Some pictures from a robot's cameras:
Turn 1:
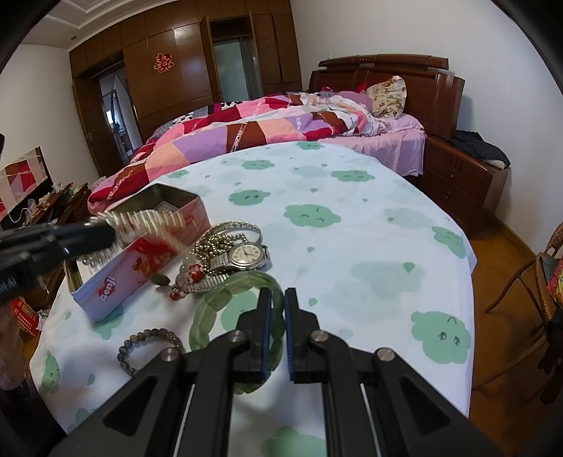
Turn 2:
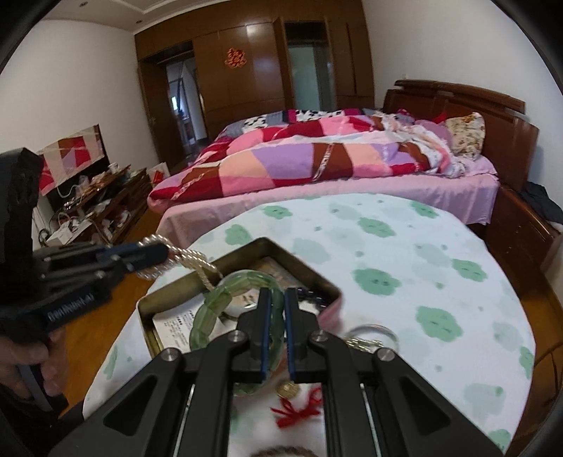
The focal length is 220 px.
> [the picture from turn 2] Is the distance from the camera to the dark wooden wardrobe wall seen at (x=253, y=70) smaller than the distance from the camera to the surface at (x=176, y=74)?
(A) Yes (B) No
(A) Yes
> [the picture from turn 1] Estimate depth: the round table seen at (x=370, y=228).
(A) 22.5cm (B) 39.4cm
(A) 22.5cm
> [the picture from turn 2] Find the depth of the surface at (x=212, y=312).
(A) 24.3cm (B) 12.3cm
(B) 12.3cm
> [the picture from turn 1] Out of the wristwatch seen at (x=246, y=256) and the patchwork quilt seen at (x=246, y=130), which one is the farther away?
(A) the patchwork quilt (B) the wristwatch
(A) the patchwork quilt
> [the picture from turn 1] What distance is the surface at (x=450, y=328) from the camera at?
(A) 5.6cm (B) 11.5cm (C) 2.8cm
(B) 11.5cm
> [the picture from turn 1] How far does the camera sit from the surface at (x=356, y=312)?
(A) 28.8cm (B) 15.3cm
(B) 15.3cm
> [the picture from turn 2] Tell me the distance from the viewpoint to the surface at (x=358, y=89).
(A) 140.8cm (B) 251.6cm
(B) 251.6cm
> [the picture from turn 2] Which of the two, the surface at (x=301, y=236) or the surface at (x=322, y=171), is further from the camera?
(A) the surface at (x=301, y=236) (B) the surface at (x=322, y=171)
(B) the surface at (x=322, y=171)
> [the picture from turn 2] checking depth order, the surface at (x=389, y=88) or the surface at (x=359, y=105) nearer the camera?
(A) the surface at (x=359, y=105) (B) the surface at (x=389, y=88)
(B) the surface at (x=389, y=88)
